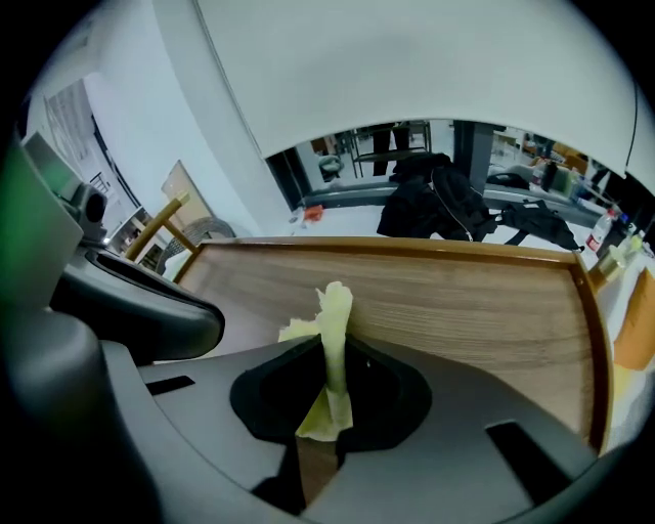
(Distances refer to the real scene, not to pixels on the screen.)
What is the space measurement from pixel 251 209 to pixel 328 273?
2.219 feet

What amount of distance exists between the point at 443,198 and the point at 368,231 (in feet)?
1.014

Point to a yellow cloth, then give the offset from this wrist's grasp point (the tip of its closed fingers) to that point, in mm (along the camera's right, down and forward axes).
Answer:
(333, 343), offset (6, 2, -11)

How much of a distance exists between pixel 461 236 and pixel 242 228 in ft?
3.260

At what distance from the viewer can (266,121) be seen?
485 mm

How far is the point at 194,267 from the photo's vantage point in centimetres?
27.9

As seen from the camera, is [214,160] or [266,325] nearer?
[266,325]

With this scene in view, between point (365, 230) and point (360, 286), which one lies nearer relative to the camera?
point (360, 286)

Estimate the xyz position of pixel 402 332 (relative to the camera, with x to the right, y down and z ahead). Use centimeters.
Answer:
(4.9, 5.1, 10.0)

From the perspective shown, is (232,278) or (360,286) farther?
(232,278)

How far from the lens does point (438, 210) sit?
1.515 ft

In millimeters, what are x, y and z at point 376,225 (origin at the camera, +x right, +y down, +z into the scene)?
(175, -145, 630)

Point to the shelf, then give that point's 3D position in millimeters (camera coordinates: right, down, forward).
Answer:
[461, 297], at (96, 28, 97)

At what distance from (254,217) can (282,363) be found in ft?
2.466

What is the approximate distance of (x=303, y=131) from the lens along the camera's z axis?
0.490 m

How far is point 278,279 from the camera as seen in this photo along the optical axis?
0.560ft

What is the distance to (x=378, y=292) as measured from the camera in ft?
0.409

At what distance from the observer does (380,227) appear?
0.595m

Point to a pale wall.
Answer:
(409,61)

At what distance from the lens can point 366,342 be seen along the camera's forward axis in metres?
0.089
